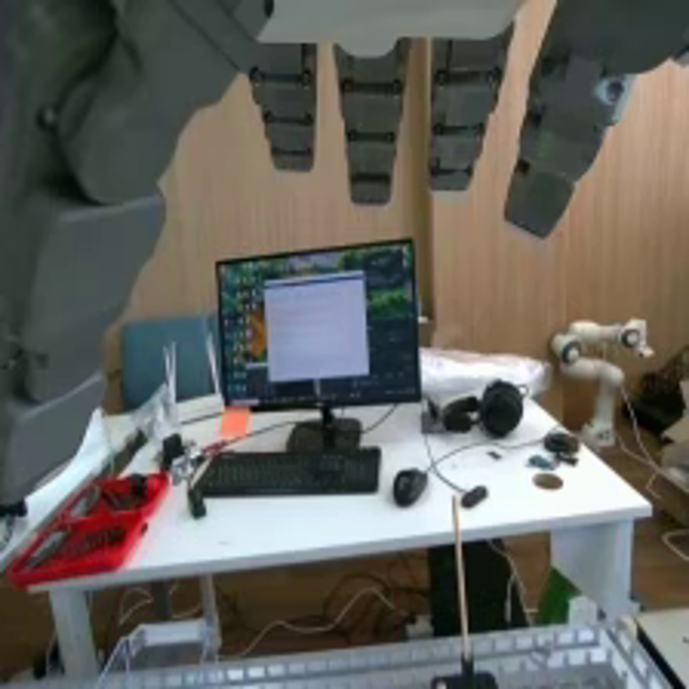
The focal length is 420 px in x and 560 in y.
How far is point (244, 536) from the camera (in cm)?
84.3
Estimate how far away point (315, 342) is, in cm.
113.9
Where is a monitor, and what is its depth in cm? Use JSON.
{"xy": [327, 330], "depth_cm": 113.3}
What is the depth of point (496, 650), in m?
0.490
